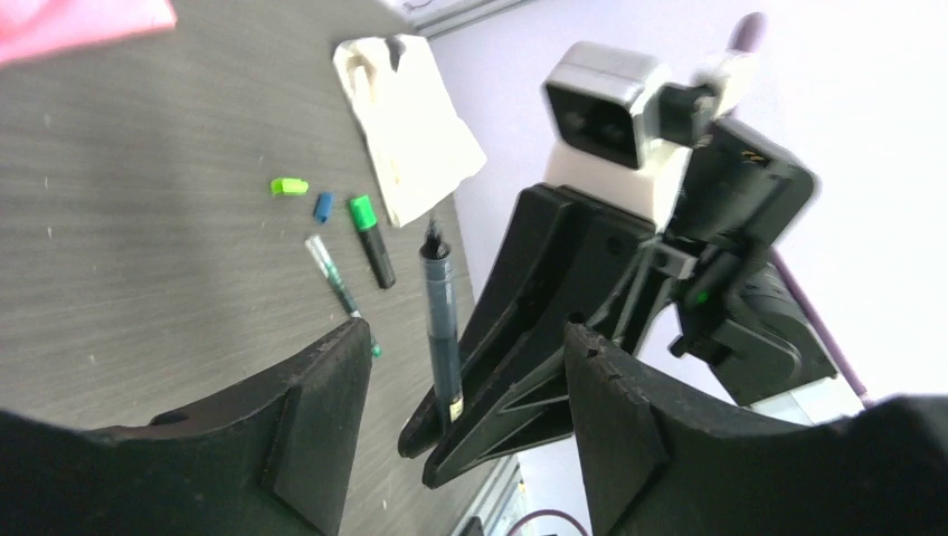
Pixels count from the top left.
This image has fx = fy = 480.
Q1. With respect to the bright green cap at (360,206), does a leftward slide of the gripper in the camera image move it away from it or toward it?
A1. toward it

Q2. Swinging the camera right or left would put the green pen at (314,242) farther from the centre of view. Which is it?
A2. right

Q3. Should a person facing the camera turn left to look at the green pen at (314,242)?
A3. no

